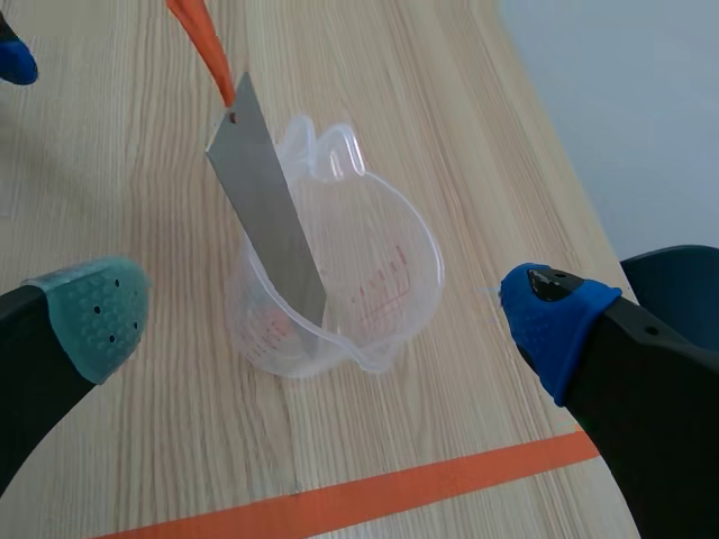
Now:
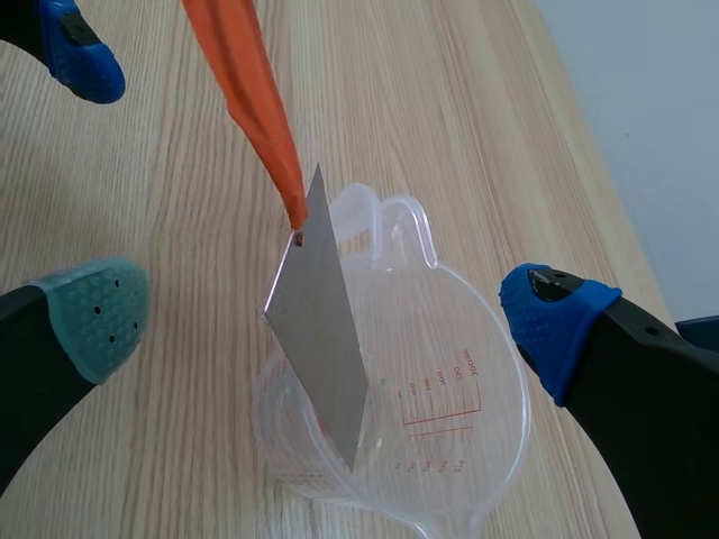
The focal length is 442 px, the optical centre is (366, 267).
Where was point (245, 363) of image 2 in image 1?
[218, 276]
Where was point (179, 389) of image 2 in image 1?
[163, 295]
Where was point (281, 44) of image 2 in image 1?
[236, 20]
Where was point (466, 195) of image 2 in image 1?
[414, 146]
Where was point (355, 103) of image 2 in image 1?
[307, 69]
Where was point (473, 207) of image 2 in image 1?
[420, 155]
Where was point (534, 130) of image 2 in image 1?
[479, 91]
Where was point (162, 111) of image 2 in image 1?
[133, 78]
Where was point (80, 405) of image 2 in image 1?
hidden
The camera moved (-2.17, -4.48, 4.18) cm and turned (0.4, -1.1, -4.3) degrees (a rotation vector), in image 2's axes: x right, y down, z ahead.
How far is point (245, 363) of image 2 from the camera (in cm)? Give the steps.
In image 1: (218, 276)
Lens distortion: small
Corrected for the turn = (218, 276) rotated by (-0.4, 1.1, 4.3) degrees = (227, 268)
Parallax in y = 268 − 363 = -95 px
Pixels from centre = 268 − 267 = 1 px
Depth = (focal length × move down − pixels from centre × move ahead) ÷ parallax = (442 × (-4.48) − 1 × 4.18) ÷ (-95) = (-1980.16 − 4.18) ÷ (-95) = -1984.34 ÷ (-95) = 20.9 cm
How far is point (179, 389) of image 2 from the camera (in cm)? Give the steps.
In image 1: (163, 295)
Lens distortion: small
Corrected for the turn = (163, 295) rotated by (-0.4, 1.1, 4.3) degrees = (171, 283)
Parallax in y = 283 − 389 = -106 px
Pixels from centre = 283 − 267 = 16 px
Depth = (focal length × move down − pixels from centre × move ahead) ÷ parallax = (442 × (-4.48) − 16 × 4.18) ÷ (-106) = (-1980.16 − 66.88) ÷ (-106) = -2047.04 ÷ (-106) = 19.3 cm
